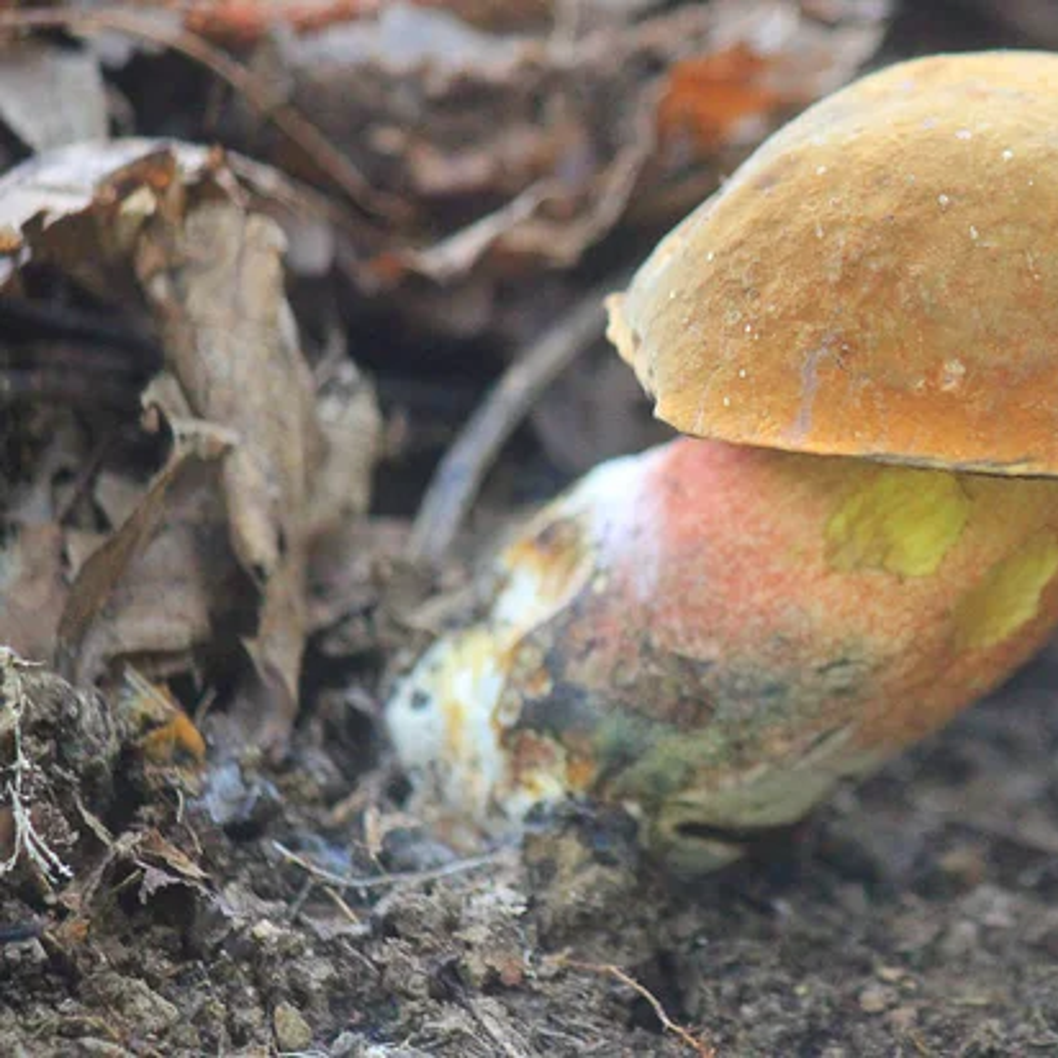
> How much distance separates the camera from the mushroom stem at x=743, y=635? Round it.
Somewhere near 0.23 meters.
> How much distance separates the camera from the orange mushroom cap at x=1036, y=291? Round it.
Somewhere near 0.20 meters.
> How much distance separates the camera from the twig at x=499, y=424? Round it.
Somewhere near 0.29 meters.
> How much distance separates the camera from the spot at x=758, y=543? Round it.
Somewhere near 0.22 meters.
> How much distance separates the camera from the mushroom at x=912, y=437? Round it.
Somewhere near 0.20 meters.
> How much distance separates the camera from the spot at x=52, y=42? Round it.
Somewhere near 0.27 meters.
